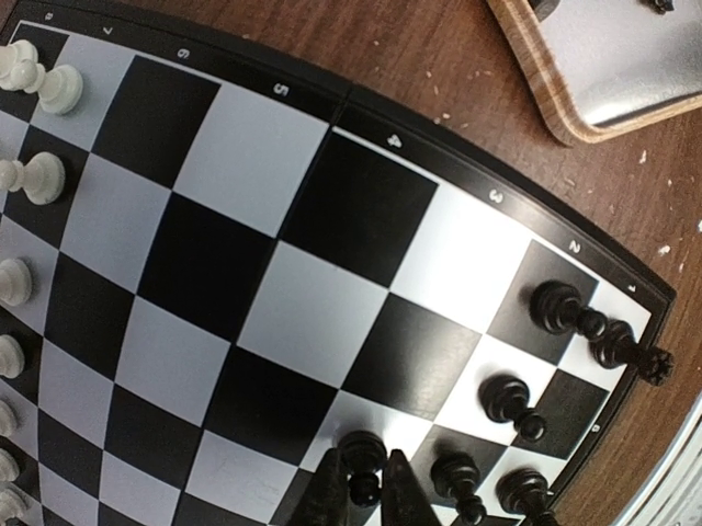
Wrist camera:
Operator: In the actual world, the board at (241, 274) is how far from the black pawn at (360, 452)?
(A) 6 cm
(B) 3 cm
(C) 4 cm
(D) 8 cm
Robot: (A) 6 cm
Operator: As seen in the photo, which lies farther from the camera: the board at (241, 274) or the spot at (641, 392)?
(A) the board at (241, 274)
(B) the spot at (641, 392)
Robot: (B) the spot at (641, 392)
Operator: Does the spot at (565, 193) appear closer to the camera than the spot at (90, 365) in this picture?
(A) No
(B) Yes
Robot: (A) No
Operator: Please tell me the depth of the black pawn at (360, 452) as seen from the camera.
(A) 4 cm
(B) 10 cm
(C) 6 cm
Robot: (B) 10 cm
